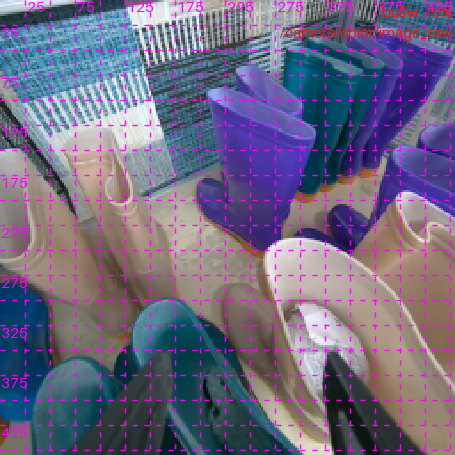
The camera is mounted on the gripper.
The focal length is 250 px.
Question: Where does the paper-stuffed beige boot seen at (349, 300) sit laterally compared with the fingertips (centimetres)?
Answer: right 8.8

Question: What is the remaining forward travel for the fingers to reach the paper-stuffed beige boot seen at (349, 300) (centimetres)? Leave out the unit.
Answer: 10.4

